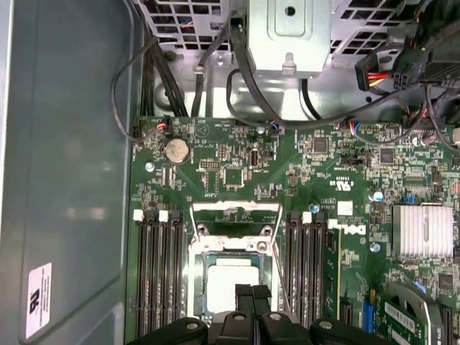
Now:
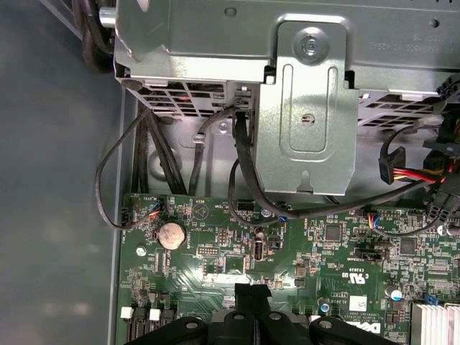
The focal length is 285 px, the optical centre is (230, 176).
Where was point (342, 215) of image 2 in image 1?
[328, 130]
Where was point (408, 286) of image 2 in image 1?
[389, 191]
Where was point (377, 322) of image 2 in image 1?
[363, 224]
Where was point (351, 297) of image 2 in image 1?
[339, 202]
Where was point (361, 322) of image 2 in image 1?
[349, 225]
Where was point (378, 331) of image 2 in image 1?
[364, 232]
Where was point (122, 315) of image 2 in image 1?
[134, 218]
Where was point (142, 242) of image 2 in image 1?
[151, 159]
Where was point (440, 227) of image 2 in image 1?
[415, 139]
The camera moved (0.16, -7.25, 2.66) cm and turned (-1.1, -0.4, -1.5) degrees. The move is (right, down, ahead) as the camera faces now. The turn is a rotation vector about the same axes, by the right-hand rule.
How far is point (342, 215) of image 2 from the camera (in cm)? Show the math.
Match in image 1: (328, 130)
Lens distortion: small
Without the rotation = (328, 130) rotated by (1.1, 0.4, 1.5) degrees = (332, 127)
Disparity in y = 127 - 215 = -88 px
Pixels from centre = 127 - 176 = -49 px
Depth = (focal length * move down - pixels from centre * move ahead) / disparity = (285 * (-7.25) - (-49) * 2.66) / (-88) = (-2066.25 - (-130.34)) / (-88) = -1935.91 / (-88) = 22.0 cm
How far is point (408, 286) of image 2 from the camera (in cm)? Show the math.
Match in image 1: (389, 191)
Lens distortion: small
Without the rotation = (389, 191) rotated by (1.1, 0.4, 1.5) degrees = (391, 190)
Disparity in y = 190 - 286 = -96 px
Pixels from centre = 190 - 176 = 14 px
Depth = (focal length * move down - pixels from centre * move ahead) / disparity = (285 * (-7.25) - 14 * 2.66) / (-96) = (-2066.25 - 37.24) / (-96) = -2103.49 / (-96) = 21.9 cm
